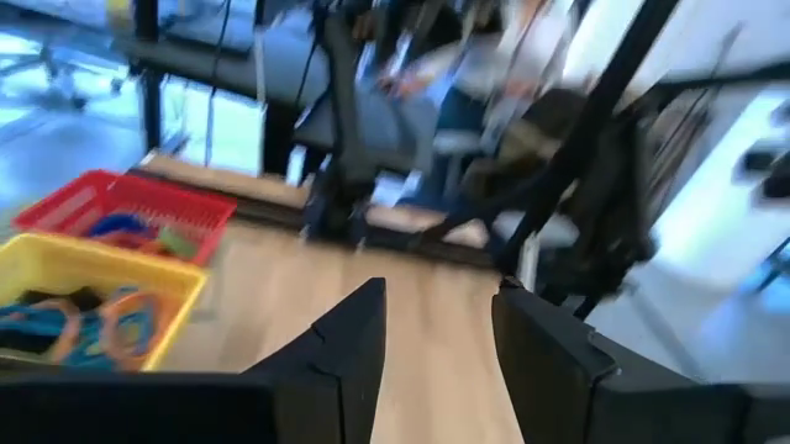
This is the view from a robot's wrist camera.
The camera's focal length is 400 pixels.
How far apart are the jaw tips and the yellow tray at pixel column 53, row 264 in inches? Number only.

15.8

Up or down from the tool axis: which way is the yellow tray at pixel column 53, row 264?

down

